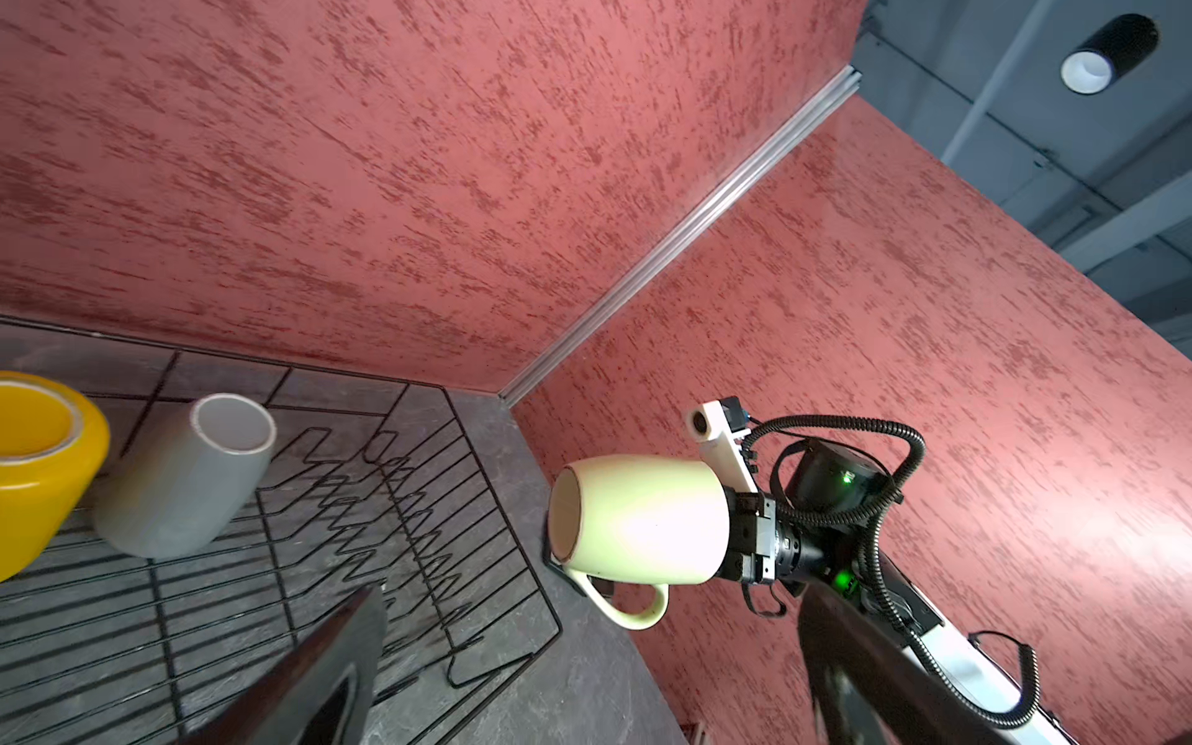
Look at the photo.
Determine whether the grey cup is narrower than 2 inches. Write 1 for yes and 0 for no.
0
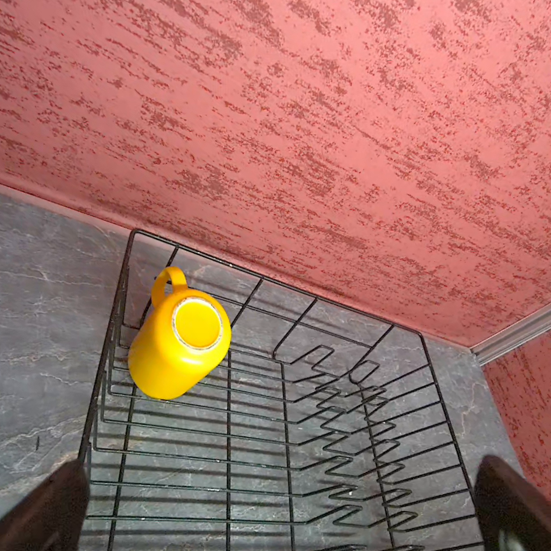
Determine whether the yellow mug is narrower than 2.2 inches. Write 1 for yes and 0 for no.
0
